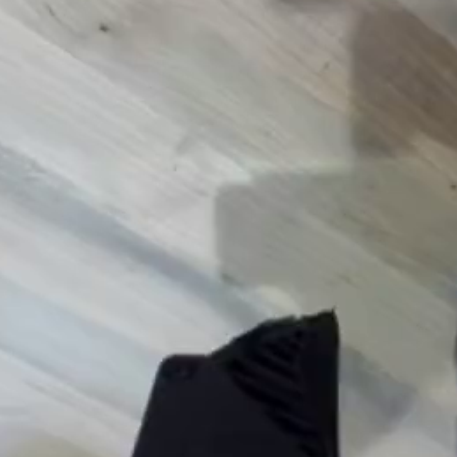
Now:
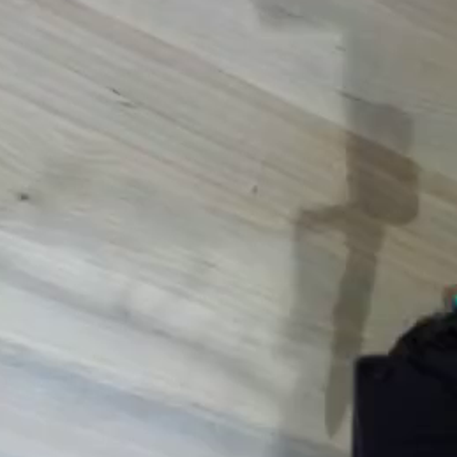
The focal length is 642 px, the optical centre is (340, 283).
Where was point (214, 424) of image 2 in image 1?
[236, 297]
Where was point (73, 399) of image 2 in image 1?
[105, 245]
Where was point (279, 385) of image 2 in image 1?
[307, 269]
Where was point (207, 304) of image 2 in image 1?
[255, 173]
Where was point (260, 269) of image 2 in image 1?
[313, 147]
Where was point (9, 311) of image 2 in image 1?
[62, 141]
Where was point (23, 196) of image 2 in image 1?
[103, 27]
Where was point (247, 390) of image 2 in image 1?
[275, 268]
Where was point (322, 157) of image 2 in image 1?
[395, 46]
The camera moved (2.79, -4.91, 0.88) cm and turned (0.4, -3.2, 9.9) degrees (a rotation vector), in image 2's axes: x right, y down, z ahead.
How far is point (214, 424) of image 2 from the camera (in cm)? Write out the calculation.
Match in image 1: (236, 297)
Lens distortion: small
With the camera's turn undone = (236, 297) rotated by (-0.4, 3.2, -9.9) degrees = (277, 316)
Shift in y = 316 - 424 = -108 px
Pixels from centre = 316 - 283 = 33 px
Depth = (focal length * move down - pixels from centre * move ahead) / shift = (642 * (-4.91) - 33 * 0.88) / (-108) = (-3152.22 - 29.04) / (-108) = -3181.26 / (-108) = 29.5 cm
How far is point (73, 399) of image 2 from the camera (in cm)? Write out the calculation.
Match in image 1: (105, 245)
Lens distortion: small
With the camera's turn undone = (105, 245) rotated by (-0.4, 3.2, -9.9) degrees = (142, 287)
Shift in y = 287 - 399 = -112 px
Pixels from centre = 287 - 283 = 4 px
Depth = (focal length * move down - pixels from centre * move ahead) / shift = (642 * (-4.91) - 4 * 0.88) / (-112) = (-3152.22 - 3.52) / (-112) = -3155.74 / (-112) = 28.2 cm
